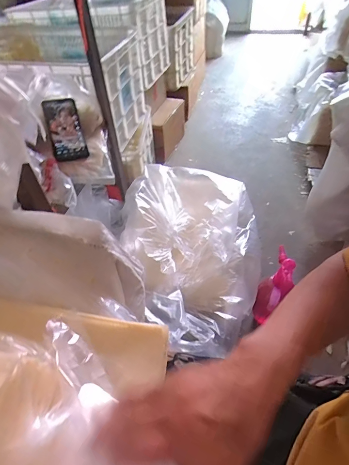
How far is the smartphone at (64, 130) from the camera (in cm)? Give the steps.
Edges: (56, 99), (72, 161)
Real span parallel to the image plane ~ 14.7 cm
Apparent span = sqrt((72 - 56)**2 + (161 - 99)**2) = 64 px
Focal length ~ 300 px
Depth = focal length * real span / apparent span = 300 * 14.7 / 64 = 68.9 cm
